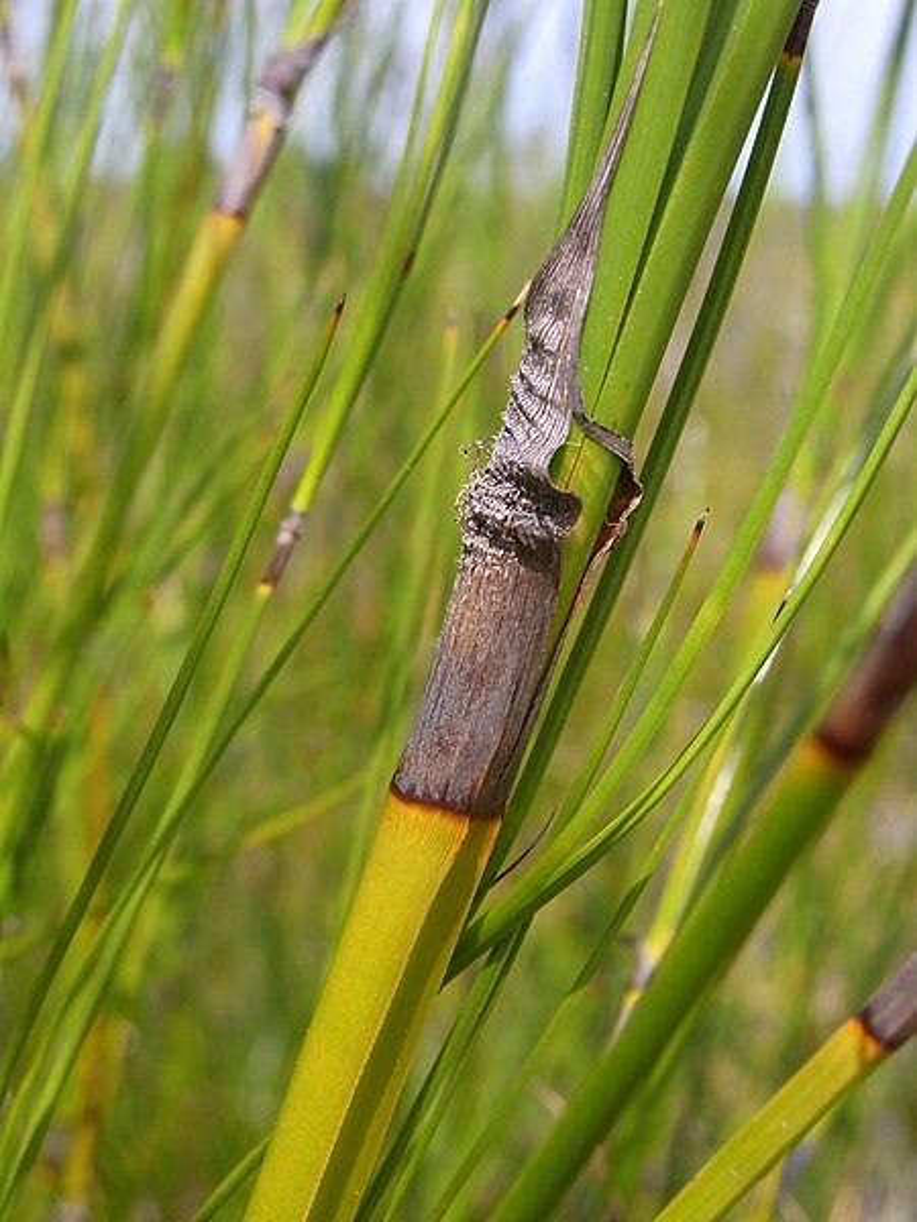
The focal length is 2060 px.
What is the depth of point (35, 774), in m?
0.201
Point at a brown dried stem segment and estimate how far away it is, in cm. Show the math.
Position in the image: (516, 540)
Edge pixels: (455, 809), (651, 33)
Apparent span = √((651 - 455)² + (809 - 33)²) = 800 px
Actual span ≈ 5.2 cm
Depth = focal length · actual span / apparent span = 2060 · 5.2 / 800 = 13.4 cm
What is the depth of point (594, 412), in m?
0.133
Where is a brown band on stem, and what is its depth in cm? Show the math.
Position in the image: (265, 125)
Edge pixels: (229, 214), (306, 39)
Apparent span = √((306 - 229)² + (214 - 39)²) = 191 px
Actual span ≈ 2.0 cm
Depth = focal length · actual span / apparent span = 2060 · 2.0 / 191 = 21.6 cm
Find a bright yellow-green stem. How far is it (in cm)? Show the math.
Position in the image: (373, 1011)
Edge pixels: (292, 1218), (447, 811)
Apparent span = √((447 - 292)² + (1218 - 811)²) = 436 px
Actual span ≈ 2.9 cm
Depth = focal length · actual span / apparent span = 2060 · 2.9 / 436 = 13.7 cm
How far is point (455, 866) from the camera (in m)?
0.136
